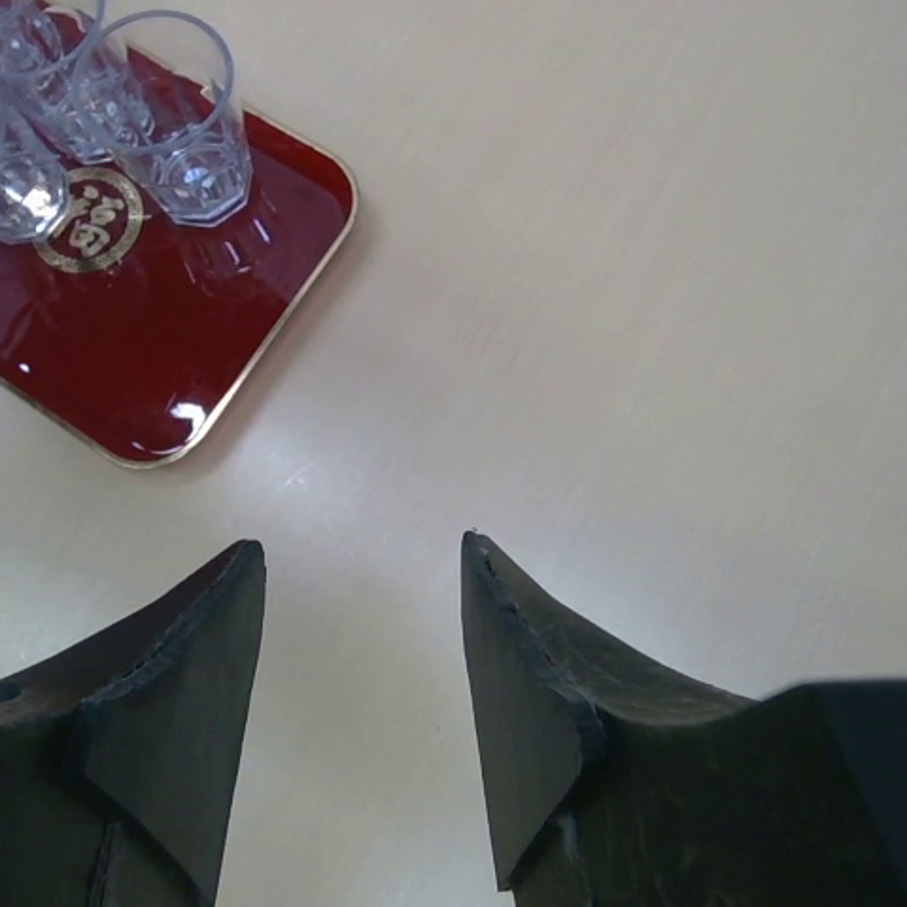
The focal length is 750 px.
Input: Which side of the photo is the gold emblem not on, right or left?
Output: right
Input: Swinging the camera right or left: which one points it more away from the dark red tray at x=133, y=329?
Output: right
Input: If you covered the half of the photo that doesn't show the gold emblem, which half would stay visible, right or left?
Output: left
